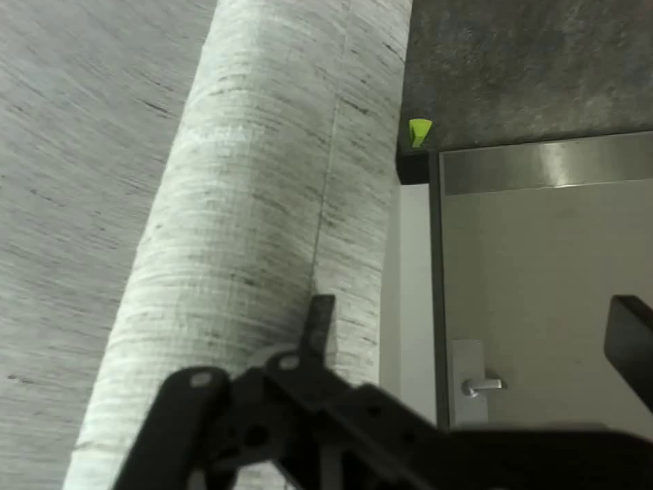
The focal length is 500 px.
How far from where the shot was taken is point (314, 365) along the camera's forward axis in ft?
0.376

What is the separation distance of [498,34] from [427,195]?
498 millimetres

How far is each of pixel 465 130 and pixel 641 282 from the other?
69.1 cm

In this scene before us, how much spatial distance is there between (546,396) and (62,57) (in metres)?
1.249

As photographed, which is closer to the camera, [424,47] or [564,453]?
[564,453]

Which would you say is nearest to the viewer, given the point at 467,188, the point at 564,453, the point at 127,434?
the point at 564,453

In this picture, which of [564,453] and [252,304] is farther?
[252,304]

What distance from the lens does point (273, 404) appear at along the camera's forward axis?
11.3cm

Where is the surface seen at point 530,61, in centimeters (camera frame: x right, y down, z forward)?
(59.5, -53.6, 142.5)

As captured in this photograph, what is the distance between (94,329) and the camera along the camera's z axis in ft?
0.831

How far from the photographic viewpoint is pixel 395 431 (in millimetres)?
86

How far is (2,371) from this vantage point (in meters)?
0.227

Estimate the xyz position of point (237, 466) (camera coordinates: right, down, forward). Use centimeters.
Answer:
(-2.0, 5.0, 11.5)

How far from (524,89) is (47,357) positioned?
153.7 centimetres

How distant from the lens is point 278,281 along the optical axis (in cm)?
15.2

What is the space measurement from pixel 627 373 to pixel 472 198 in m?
1.441

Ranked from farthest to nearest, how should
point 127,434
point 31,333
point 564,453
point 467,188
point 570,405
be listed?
1. point 467,188
2. point 570,405
3. point 31,333
4. point 127,434
5. point 564,453

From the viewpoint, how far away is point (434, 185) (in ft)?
5.111

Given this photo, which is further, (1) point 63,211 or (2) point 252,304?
(1) point 63,211

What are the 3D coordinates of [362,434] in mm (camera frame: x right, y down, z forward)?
(6, 32, 85)

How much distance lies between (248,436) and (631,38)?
1.643 m

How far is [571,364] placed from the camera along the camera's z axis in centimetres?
123.3

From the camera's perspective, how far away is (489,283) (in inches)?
54.14
